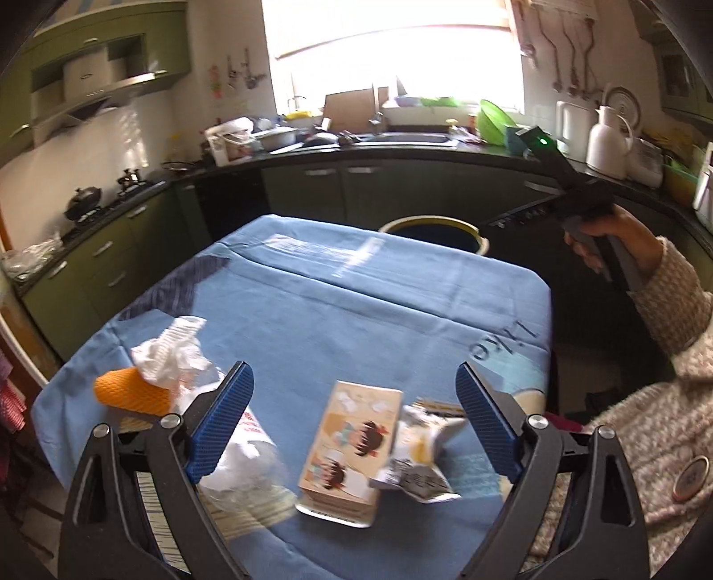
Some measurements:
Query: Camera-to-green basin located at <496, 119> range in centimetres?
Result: 73.0
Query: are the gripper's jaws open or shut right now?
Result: they're open, with a wide gap between them.
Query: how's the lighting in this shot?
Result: blown-out window, dimmer room
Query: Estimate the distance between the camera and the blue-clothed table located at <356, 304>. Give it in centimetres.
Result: 33.0
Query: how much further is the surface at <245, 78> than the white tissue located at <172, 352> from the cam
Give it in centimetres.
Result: 111.6
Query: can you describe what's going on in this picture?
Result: it's a kitchen with green cabinets and a dark counter running around the walls under a bright window. in the middle there's a table with a blue cloth, holding a box with cartoon kids on it, a crumpled wrapper, a plastic bag and something orange. a person in a knitted cardigan stands on the right holding a dark handheld device.
